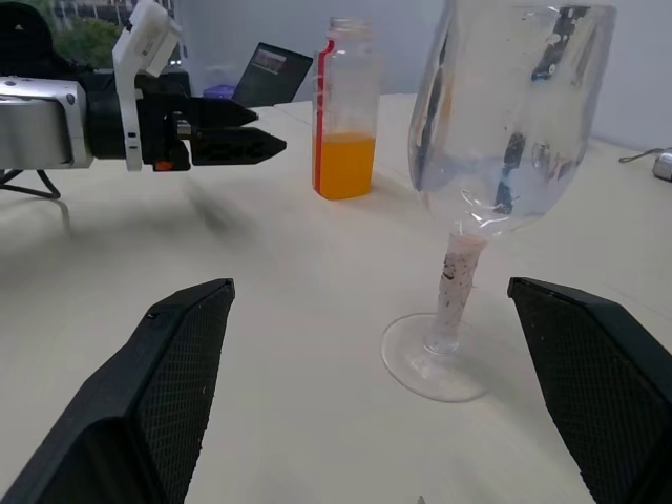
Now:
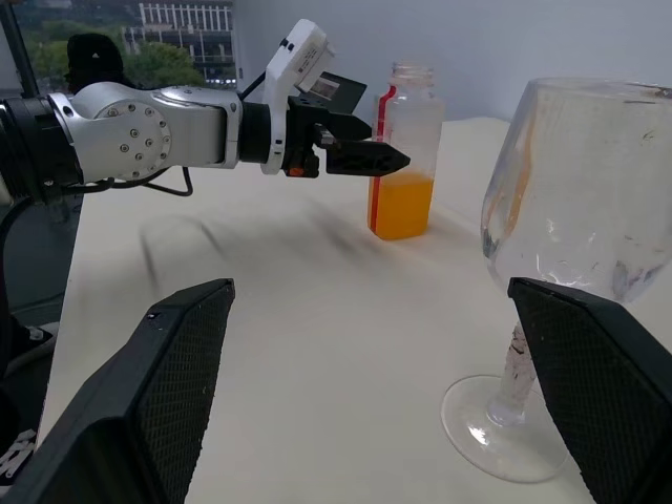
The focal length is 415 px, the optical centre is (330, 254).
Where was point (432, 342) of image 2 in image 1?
[373, 287]
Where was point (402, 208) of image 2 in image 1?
[345, 167]
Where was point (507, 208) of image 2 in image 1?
[428, 126]
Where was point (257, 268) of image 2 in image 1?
[199, 228]
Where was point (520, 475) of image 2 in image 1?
[453, 394]
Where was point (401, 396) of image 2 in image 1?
[342, 335]
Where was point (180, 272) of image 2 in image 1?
[117, 234]
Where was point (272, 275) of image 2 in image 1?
[215, 234]
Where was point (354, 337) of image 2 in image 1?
[297, 286]
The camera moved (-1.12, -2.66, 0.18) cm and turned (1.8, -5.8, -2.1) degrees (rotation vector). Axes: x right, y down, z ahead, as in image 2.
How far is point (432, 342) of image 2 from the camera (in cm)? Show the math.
Same point in image 1: (373, 287)
Lens distortion: small
Corrected for the turn = (373, 287) rotated by (-1.8, 5.8, 2.1) degrees = (415, 303)
Parallax in y = 303 − 342 = -39 px
Pixels from centre = 303 − 254 = 49 px
Depth = (focal length × move down − pixels from centre × move ahead) / parallax = (415 × (-2.66) − 49 × 0.18) / (-39) = (-1103.9 − 8.82) / (-39) = -1112.72 / (-39) = 28.5 cm
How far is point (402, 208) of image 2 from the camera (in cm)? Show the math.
Same point in image 1: (345, 167)
Lens distortion: small
Corrected for the turn = (345, 167) rotated by (-1.8, 5.8, 2.1) degrees = (390, 181)
Parallax in y = 181 − 208 = -27 px
Pixels from centre = 181 − 254 = -73 px
Depth = (focal length × move down − pixels from centre × move ahead) / parallax = (415 × (-2.66) − (-73) × 0.18) / (-27) = (-1103.9 − (-13.14)) / (-27) = -1090.76 / (-27) = 40.4 cm
